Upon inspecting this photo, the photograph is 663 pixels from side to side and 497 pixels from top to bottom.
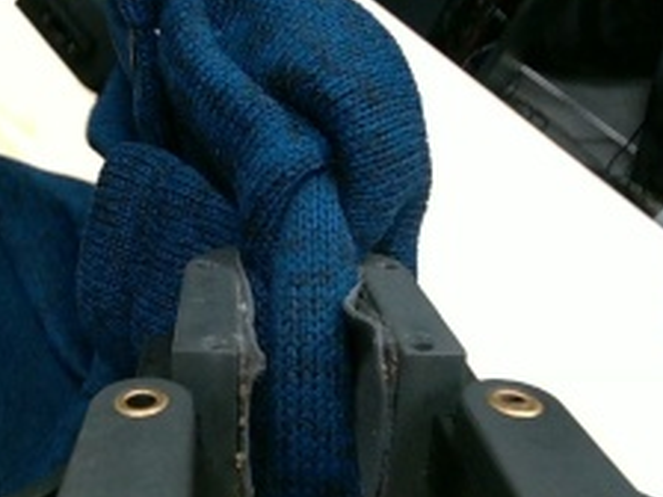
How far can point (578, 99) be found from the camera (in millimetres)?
2348

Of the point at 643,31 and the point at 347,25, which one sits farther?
the point at 643,31

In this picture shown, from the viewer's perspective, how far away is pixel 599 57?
227.1cm

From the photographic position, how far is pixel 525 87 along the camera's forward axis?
2418mm

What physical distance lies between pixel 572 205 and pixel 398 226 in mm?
361

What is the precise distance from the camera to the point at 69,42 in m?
0.176

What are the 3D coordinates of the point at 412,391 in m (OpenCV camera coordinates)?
(0.009, 0.017, 0.077)

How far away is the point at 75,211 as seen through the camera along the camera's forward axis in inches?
9.12

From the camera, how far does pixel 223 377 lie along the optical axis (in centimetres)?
7.4

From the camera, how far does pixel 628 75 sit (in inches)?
87.48

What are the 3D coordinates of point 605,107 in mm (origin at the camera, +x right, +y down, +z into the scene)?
(892, -465, 2294)

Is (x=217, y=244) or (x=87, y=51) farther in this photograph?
(x=87, y=51)

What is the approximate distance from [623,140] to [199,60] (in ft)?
7.846

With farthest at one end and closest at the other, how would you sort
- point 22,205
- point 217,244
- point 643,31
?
point 643,31 → point 22,205 → point 217,244

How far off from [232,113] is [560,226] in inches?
13.86

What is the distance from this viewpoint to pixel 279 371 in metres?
0.088

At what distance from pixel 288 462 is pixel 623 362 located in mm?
298

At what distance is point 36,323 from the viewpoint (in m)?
0.202

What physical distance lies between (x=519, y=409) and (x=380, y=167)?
4.6cm

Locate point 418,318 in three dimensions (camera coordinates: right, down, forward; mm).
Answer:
(11, 9, 85)

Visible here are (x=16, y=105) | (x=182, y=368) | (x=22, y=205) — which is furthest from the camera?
(x=16, y=105)

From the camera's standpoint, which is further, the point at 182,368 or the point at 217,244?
the point at 217,244

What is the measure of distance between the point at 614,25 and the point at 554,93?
0.912ft
